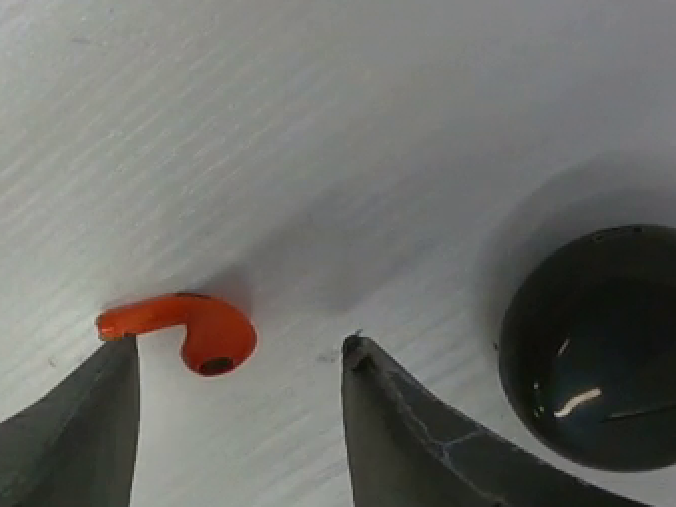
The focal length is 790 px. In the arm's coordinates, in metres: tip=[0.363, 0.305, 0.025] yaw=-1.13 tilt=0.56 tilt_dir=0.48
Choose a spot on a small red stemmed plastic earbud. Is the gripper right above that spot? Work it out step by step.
Small red stemmed plastic earbud: at (219, 327)
Where the gripper would land: (242, 331)
Offset right in the picture ≈ -0.004 m
Offset up in the picture ≈ 0.001 m
Picture right, in the arm's axes = (cos(yaw), sin(yaw)) = (cos(-1.13), sin(-1.13)) = (0.427, -0.904)
Picture up, in the arm's axes = (-sin(yaw), cos(yaw)) = (0.904, 0.427)
Move = offset right * picture right + offset up * picture up = -0.004 * (0.427, -0.904) + 0.001 * (0.904, 0.427) = (-0.001, 0.004) m
Goal = tip + move = (0.363, 0.305) + (-0.001, 0.004) = (0.362, 0.309) m
Length of the move = sqrt((-0.001)^2 + 0.004^2) = 0.004 m
Lined up (within 0.02 m)? 0.004 < 0.02, so yes
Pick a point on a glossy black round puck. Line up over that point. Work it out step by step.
Glossy black round puck: at (632, 347)
Where the gripper would land: (242, 331)
Offset right in the picture ≈ 0.071 m
Offset up in the picture ≈ 0.004 m
Picture right, in the arm's axes = (cos(yaw), sin(yaw)) = (cos(-1.13), sin(-1.13)) = (0.427, -0.904)
Picture up, in the arm's axes = (-sin(yaw), cos(yaw)) = (0.904, 0.427)
Move = offset right * picture right + offset up * picture up = 0.071 * (0.427, -0.904) + 0.004 * (0.904, 0.427) = (0.034, -0.062) m
Goal = tip + move = (0.363, 0.305) + (0.034, -0.062) = (0.397, 0.243) m
Length of the move = sqrt(0.034^2 + (-0.062)^2) = 0.071 m
Lined up already (within 0.02 m)? 0.071 >= 0.02, so no
